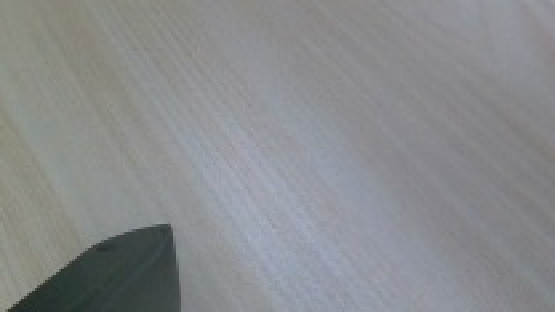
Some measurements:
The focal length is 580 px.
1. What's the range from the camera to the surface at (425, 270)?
Roughly 0.140 m.
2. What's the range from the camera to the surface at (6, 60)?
Roughly 0.184 m.
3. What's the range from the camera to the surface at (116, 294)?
Roughly 0.078 m.
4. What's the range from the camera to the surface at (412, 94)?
Roughly 0.170 m.
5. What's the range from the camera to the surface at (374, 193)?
Roughly 0.153 m.
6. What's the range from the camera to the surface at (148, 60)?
Roughly 0.182 m.
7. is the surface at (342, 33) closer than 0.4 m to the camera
yes
